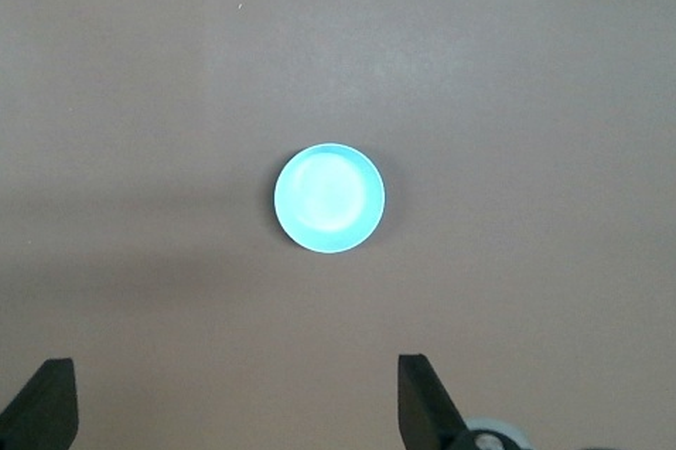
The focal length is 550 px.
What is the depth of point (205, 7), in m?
0.620
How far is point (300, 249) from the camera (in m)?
0.646
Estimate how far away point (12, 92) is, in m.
0.631
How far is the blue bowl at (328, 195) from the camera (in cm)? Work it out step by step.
True size: about 12.3 cm
Edge pixels: (329, 143), (329, 252)
Size in the image = 252 - 143 = 109 px
Distance = focal length * true size / size in the image = 550 * 12.3 / 109 = 62.1 cm
